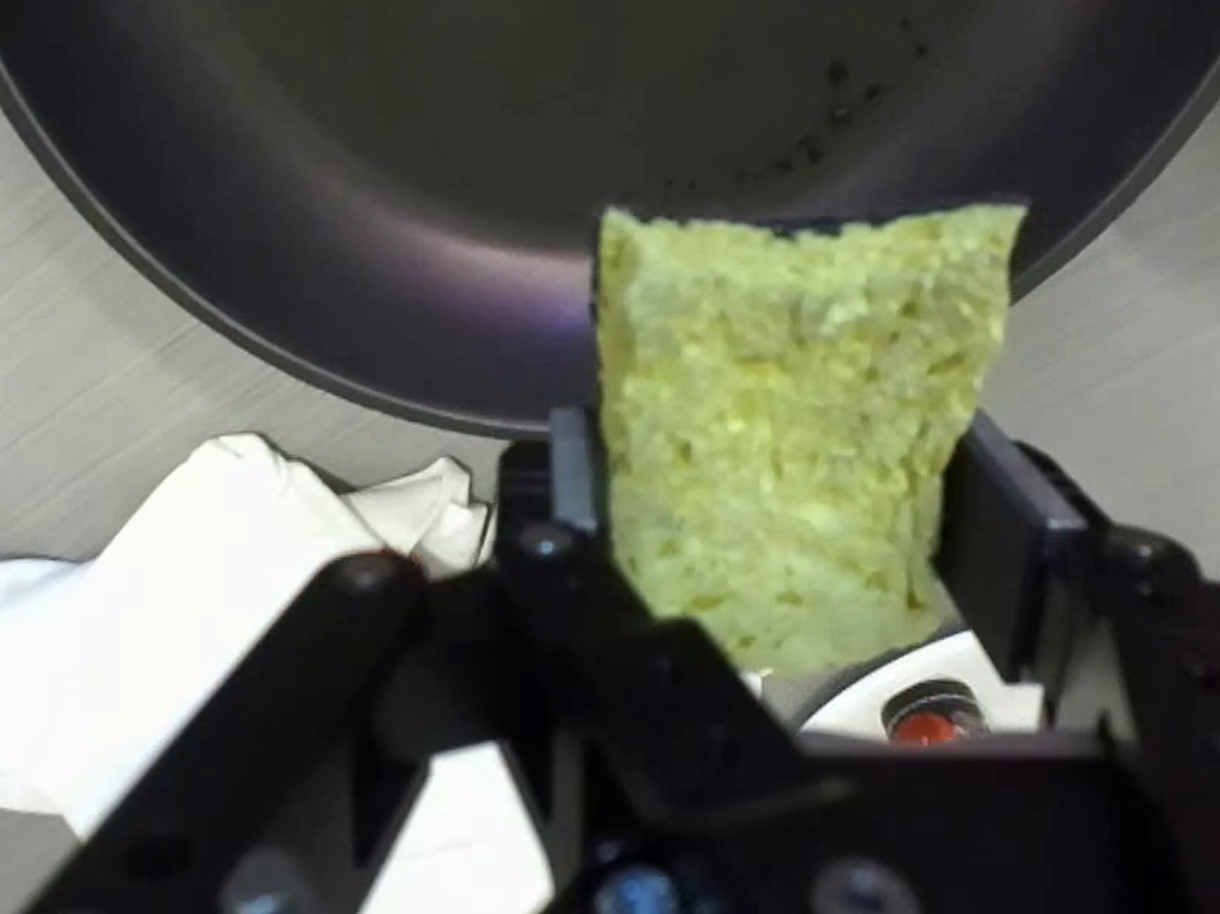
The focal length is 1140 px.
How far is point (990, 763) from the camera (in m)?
0.10
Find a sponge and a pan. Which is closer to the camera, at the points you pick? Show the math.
Sponge: at (809, 383), depth ≈ 14.4 cm
Pan: at (514, 66), depth ≈ 32.5 cm
Comparison: 14.4 < 32.5
Answer: sponge
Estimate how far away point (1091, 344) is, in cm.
39.9
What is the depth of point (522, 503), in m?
0.14
